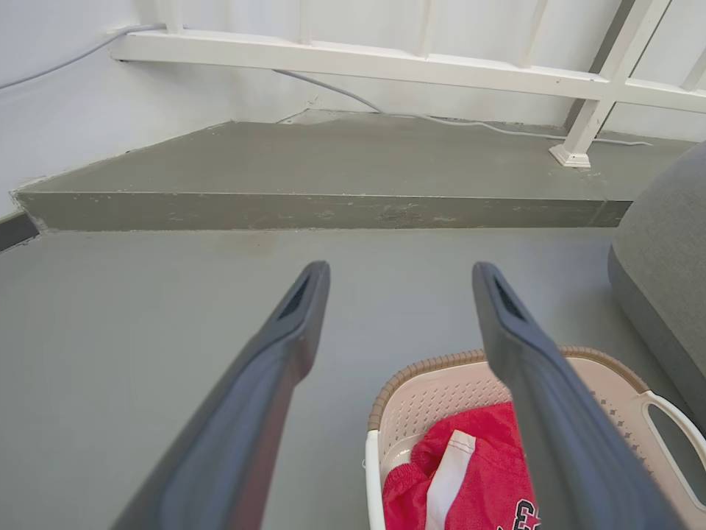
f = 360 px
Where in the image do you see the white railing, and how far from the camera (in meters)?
(360, 62), 0.569 m
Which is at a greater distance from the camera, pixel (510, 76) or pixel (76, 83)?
pixel (510, 76)
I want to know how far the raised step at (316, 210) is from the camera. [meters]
about 0.616 m
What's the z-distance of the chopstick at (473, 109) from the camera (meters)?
The camera can't see the chopstick from here.
